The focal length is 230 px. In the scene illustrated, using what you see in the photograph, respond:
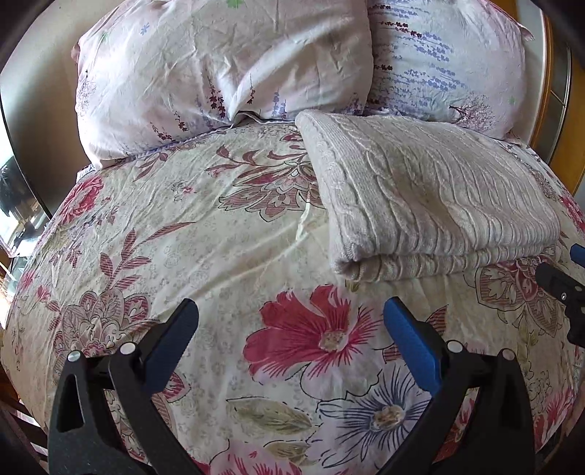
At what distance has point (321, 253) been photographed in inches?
5.76

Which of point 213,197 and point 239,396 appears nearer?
point 239,396

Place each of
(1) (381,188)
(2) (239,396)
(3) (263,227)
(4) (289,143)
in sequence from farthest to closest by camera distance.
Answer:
(4) (289,143) → (3) (263,227) → (1) (381,188) → (2) (239,396)

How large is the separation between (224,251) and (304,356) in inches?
3.50

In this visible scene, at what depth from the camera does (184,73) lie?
0.21 meters

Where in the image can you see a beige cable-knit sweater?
(435, 197)

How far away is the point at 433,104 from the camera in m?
0.28

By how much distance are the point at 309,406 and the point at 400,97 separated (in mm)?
412

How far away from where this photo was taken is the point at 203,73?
222 millimetres

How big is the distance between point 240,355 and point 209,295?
0.04 metres

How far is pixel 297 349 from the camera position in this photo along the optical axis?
0.11 meters

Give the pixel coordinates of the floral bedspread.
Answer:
(183,249)

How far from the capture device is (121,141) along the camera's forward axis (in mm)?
260

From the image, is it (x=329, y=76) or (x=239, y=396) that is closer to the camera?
(x=239, y=396)

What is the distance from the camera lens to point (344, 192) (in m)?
0.12

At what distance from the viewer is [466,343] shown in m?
0.09

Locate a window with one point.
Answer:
[18, 205]

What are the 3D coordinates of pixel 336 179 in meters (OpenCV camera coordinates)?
(0.027, -0.036, 0.130)

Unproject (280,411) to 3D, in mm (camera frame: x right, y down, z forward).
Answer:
(-5, 85, 86)

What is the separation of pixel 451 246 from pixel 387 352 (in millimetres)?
74
